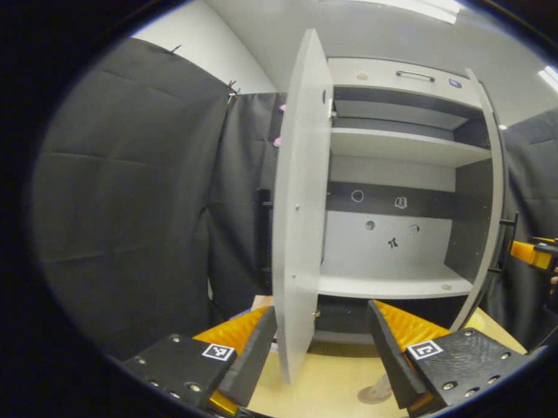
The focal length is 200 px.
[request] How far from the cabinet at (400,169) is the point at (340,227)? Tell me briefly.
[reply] Straight line: 30.1 centimeters.
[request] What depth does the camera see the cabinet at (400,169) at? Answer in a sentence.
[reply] That's 53.1 centimeters.
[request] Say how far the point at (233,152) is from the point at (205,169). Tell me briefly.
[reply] Somewhere around 19.4 centimeters.
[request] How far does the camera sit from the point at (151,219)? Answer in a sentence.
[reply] I'd estimate 72.0 centimeters.
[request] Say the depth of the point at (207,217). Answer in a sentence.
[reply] It's roughly 99.8 centimeters from the lens.
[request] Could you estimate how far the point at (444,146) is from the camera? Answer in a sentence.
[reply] It's about 34.0 centimeters away.
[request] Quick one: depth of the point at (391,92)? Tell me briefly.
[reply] Maybe 37.9 centimeters.
